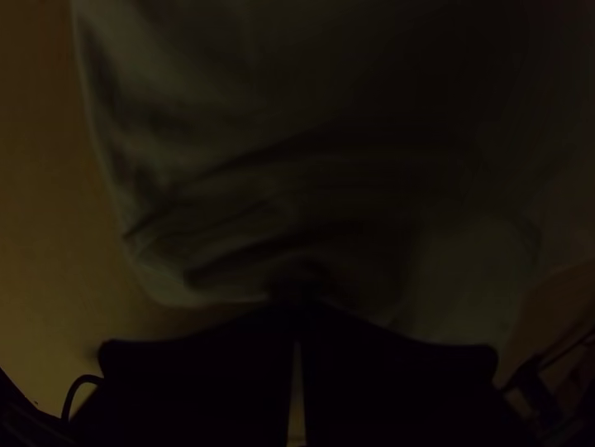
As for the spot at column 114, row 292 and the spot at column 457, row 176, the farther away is the spot at column 114, row 292.
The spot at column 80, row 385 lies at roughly 15.4 centimeters from the camera.
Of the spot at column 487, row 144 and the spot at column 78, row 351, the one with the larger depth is the spot at column 78, row 351.
